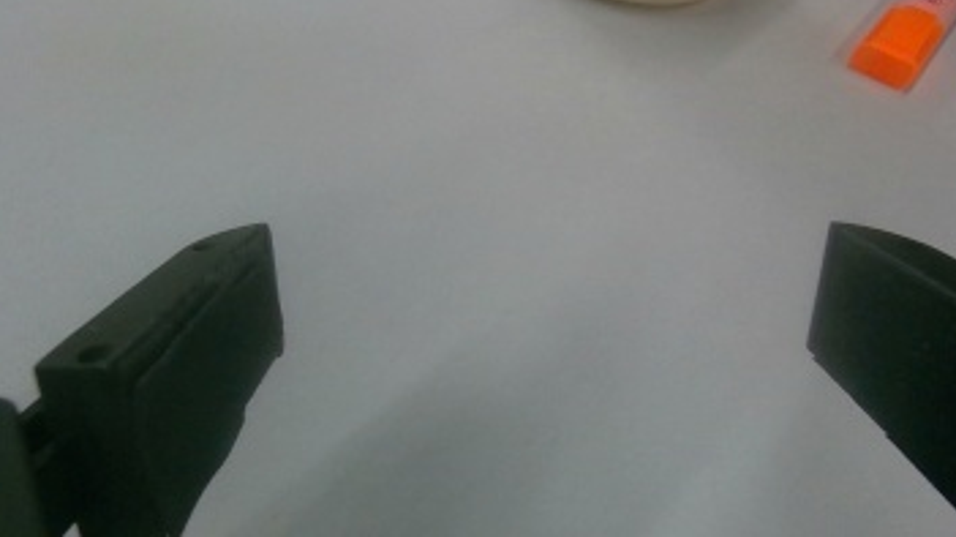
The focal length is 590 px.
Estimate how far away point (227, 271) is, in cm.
7.6
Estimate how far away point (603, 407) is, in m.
0.142
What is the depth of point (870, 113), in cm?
22.3
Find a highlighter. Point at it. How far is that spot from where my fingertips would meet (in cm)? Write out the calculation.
Where the fingertips would meet: pixel (538, 249), depth ~ 11.4 cm
Highlighter: pixel (897, 44), depth ~ 23.1 cm
Forward = object depth - fingertip depth = 23.1 - 11.4 = 11.7 cm
Right of the fingertips ~ 15.2 cm
Down from the fingertips ~ -7.3 cm
Distance = sqrt(forward**2 + right**2 + down**2) = sqrt(11.7**2 + 15.2**2 + (-7.3)**2) = 20.5 cm
